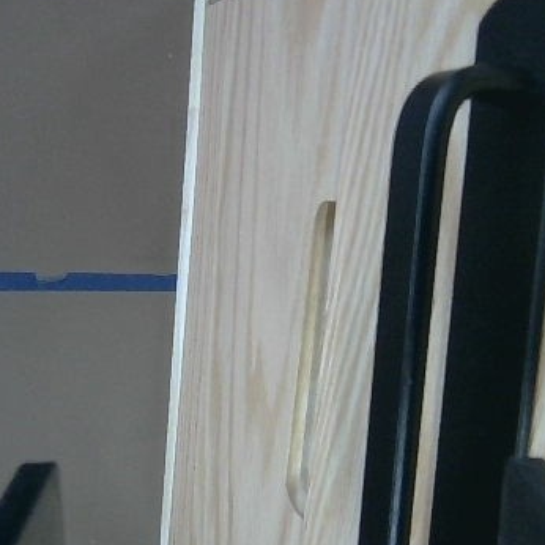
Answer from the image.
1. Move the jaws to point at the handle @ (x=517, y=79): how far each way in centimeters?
right 5.7, then up 8.7
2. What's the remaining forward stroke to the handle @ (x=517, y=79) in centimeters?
3.8
